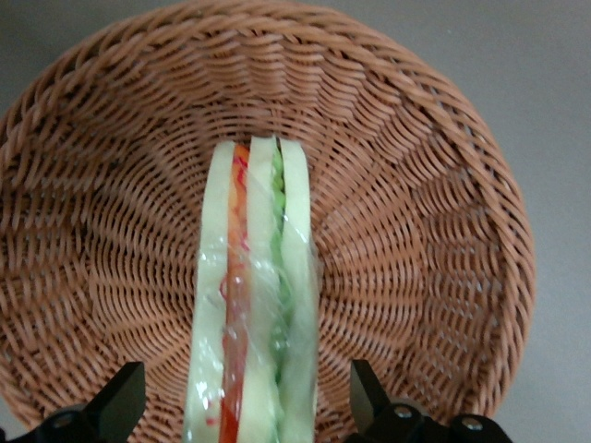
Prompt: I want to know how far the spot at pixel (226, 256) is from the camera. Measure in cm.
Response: ~14.8 cm

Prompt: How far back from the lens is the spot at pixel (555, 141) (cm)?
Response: ~21.6 cm

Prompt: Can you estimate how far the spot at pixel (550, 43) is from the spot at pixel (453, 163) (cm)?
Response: ~10.6 cm

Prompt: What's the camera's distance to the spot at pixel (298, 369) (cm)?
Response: ~13.3 cm

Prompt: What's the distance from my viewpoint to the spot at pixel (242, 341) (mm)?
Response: ~131 mm

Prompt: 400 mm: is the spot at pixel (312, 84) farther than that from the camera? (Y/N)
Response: N

